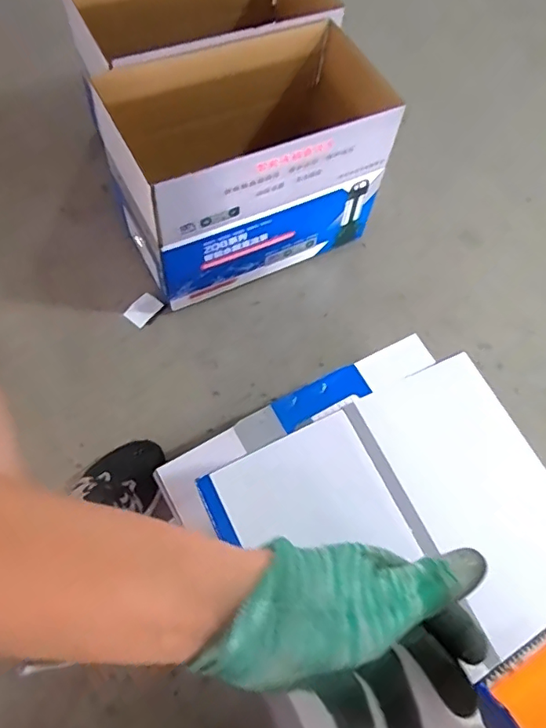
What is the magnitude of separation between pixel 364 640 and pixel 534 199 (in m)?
1.056

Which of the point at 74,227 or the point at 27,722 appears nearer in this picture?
the point at 27,722

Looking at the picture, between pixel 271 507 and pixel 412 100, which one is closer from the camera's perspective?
pixel 271 507

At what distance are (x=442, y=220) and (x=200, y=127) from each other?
49.1 centimetres

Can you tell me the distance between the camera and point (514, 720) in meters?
0.233

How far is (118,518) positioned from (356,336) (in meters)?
0.721

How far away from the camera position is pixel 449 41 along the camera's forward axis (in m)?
1.074

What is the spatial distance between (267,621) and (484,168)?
1.061 m

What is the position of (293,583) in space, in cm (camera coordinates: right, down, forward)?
(1.0, 10.2, 24.3)

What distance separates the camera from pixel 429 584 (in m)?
0.260

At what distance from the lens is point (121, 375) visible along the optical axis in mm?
843

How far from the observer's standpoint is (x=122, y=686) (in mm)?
669

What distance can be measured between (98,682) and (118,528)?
0.553m

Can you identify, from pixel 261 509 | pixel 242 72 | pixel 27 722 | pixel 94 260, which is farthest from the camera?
pixel 94 260

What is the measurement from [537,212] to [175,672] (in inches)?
40.71

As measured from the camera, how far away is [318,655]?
0.235 metres

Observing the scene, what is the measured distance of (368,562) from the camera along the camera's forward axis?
10.24 inches

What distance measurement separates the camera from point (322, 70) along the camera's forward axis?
89.2 centimetres

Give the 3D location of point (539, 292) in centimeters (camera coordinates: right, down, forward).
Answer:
(50.9, -13.7, 100.2)

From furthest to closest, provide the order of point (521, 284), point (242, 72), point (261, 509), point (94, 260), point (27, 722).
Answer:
point (521, 284) > point (94, 260) > point (242, 72) > point (27, 722) > point (261, 509)

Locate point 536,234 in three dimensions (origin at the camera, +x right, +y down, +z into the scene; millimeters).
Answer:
(524, -258, 1040)

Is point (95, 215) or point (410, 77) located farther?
point (410, 77)

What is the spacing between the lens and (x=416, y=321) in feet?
3.140
